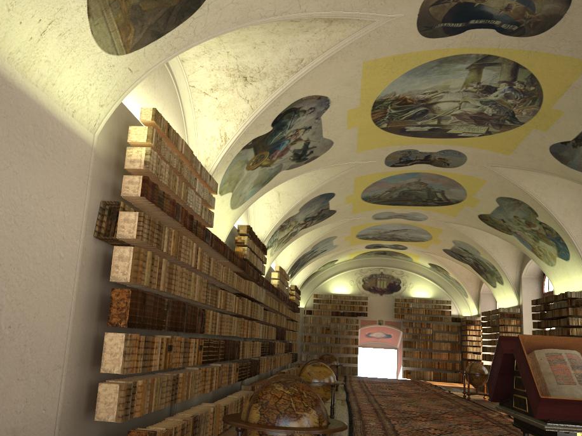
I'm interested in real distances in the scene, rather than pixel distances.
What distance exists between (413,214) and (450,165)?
22.8ft

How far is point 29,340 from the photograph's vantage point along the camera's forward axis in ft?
18.8

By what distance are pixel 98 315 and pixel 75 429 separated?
4.79 feet

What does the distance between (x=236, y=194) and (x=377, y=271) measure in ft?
78.3

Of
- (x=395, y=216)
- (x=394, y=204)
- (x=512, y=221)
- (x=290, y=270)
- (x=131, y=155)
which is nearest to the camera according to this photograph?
(x=131, y=155)

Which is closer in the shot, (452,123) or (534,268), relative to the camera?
(452,123)

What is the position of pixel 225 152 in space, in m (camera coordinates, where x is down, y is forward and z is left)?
(-1.34, 11.51, 1.33)

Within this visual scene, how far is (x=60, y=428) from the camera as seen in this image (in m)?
6.58

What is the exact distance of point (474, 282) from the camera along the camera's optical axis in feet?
109

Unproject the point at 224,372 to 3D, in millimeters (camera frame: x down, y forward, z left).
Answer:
(3525, 12756, 1510)

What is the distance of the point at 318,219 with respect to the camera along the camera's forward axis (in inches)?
884

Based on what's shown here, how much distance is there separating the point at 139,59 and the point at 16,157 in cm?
242

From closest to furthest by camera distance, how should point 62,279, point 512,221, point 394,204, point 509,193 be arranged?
point 62,279 → point 509,193 → point 512,221 → point 394,204

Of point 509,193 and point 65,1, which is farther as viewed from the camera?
point 509,193

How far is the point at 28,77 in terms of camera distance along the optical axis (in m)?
5.57

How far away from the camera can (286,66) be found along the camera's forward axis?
1051 centimetres

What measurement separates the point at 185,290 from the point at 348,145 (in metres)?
7.65

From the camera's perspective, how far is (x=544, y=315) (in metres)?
19.9

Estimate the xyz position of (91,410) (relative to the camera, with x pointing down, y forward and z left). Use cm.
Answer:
(257, 742, 265)

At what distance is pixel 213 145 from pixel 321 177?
6910 mm

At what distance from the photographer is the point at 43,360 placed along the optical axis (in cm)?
600

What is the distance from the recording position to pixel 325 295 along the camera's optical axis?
35.4 m

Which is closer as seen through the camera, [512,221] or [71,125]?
[71,125]
